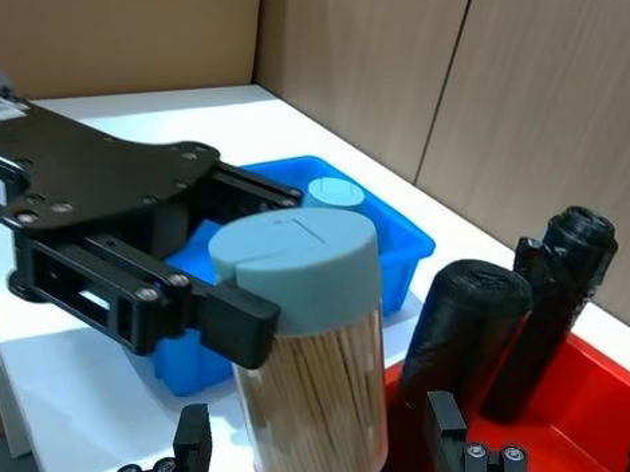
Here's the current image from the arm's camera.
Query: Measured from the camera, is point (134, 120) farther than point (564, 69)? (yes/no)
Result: yes
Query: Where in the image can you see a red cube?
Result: not in this picture
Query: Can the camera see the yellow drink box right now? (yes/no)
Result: no
